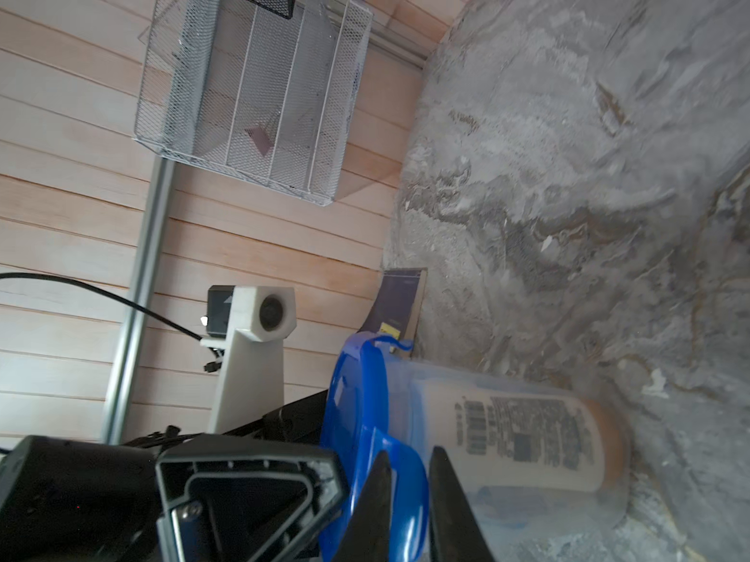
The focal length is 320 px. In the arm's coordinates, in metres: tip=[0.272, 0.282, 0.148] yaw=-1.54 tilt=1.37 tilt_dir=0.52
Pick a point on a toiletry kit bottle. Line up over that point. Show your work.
Toiletry kit bottle: at (519, 433)
Spot straight below the gripper: (694, 485)
Error right in the picture ≈ -0.018 m
Error up in the picture ≈ 0.016 m
Picture right, in the arm's axes = (cos(yaw), sin(yaw)) = (cos(-1.54), sin(-1.54)) = (0.031, -1.000)
Picture up, in the arm's axes = (-sin(yaw), cos(yaw)) = (1.000, 0.031)
Move = error right × picture right + error up × picture up = -0.018 × (0.031, -1.000) + 0.016 × (1.000, 0.031) = (0.015, 0.018) m
Goal = tip + move = (0.272, 0.282) + (0.015, 0.018) = (0.287, 0.300) m
Length of the move = √(0.015² + 0.018²) = 0.023 m
Lined up already (within 0.02 m)? 0.023 ≥ 0.02, so no
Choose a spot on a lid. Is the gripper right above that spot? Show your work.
Lid: at (409, 494)
Spot straight below the gripper: (694, 485)
Error right in the picture ≈ -0.007 m
Error up in the picture ≈ -0.007 m
Picture right, in the arm's axes = (cos(yaw), sin(yaw)) = (cos(-1.54), sin(-1.54)) = (0.031, -1.000)
Picture up, in the arm's axes = (-sin(yaw), cos(yaw)) = (1.000, 0.031)
Move = error right × picture right + error up × picture up = -0.007 × (0.031, -1.000) + (-0.007) × (1.000, 0.031) = (-0.007, 0.007) m
Goal = tip + move = (0.272, 0.282) + (-0.007, 0.007) = (0.265, 0.289) m
Length of the move = √((-0.007)² + 0.007²) = 0.010 m
Lined up (within 0.02 m)? 0.010 < 0.02, so yes
